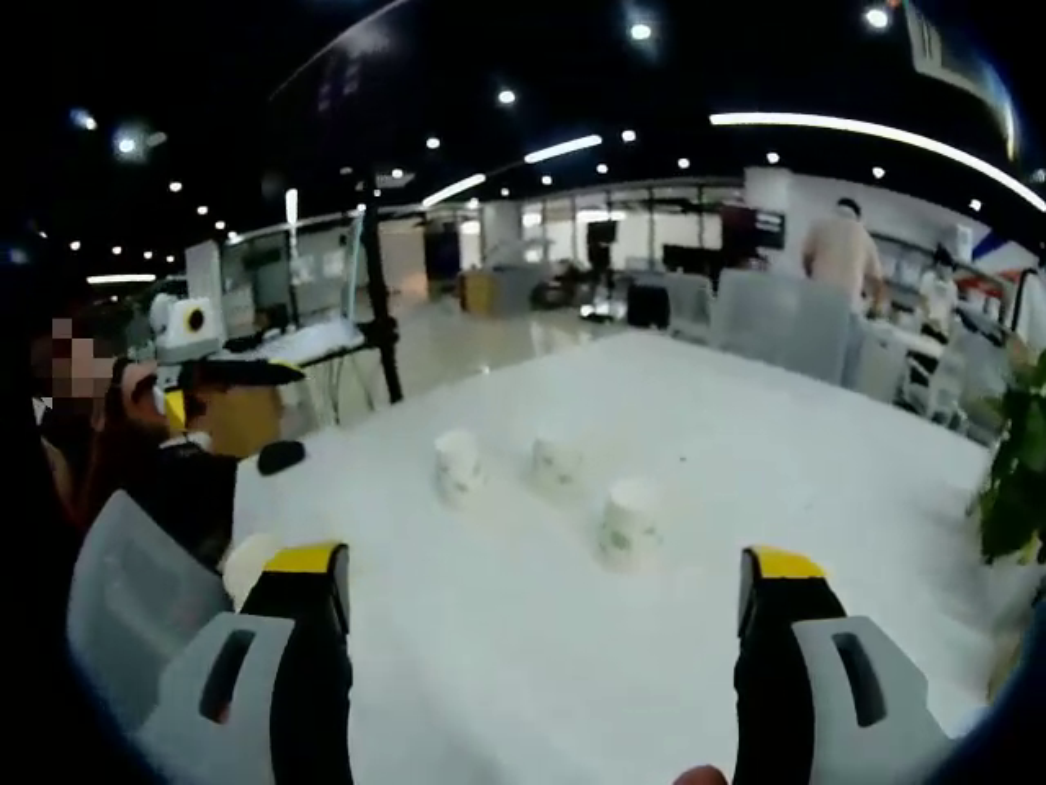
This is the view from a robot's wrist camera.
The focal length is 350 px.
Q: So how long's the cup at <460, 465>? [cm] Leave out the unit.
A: 8.2
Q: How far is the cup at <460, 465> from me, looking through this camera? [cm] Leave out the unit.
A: 36.0
